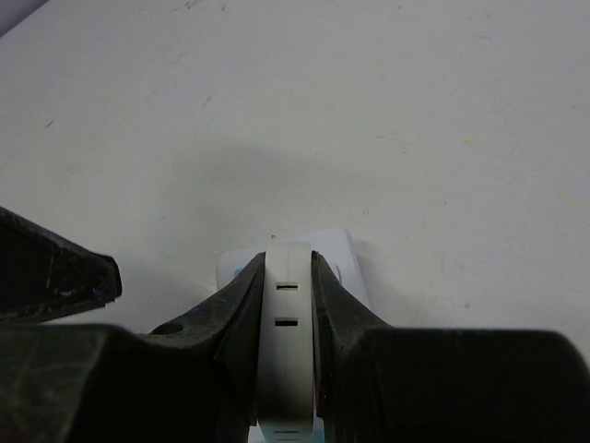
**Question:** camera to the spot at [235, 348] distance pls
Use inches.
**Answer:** 3.4 inches

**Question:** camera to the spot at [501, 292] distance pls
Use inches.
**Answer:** 7.6 inches

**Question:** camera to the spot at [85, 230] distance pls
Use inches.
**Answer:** 10.6 inches

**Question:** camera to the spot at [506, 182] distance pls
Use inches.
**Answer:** 8.9 inches

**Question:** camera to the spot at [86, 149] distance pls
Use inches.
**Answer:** 12.6 inches

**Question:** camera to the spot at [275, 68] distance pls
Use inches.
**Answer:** 12.8 inches

